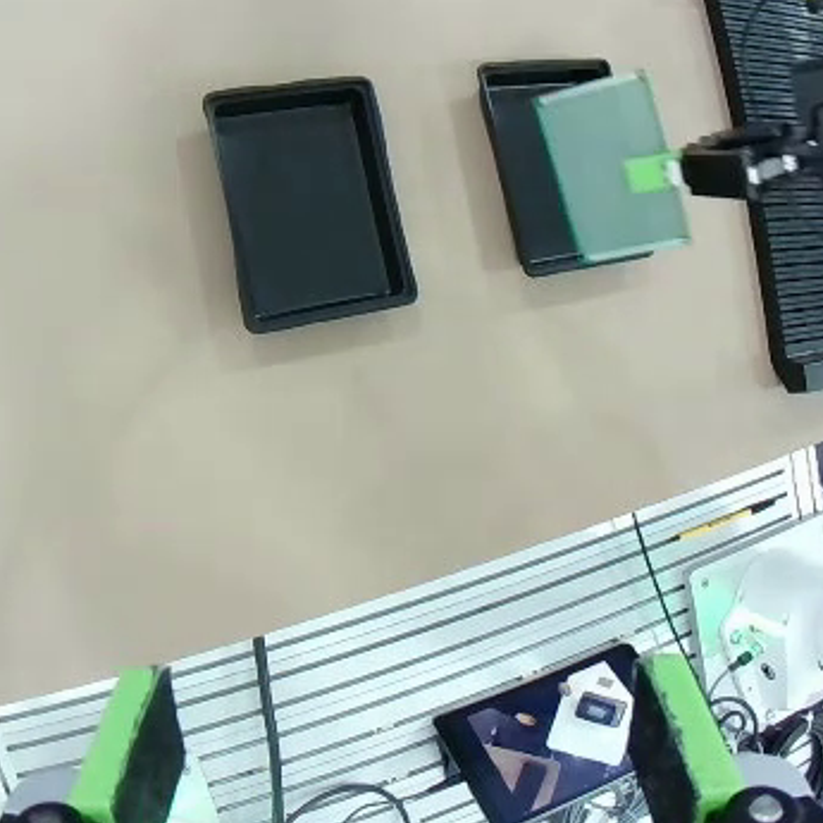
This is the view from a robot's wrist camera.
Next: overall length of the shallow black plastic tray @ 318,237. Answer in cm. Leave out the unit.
18.9
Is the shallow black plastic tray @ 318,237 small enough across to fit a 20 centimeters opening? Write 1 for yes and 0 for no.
1
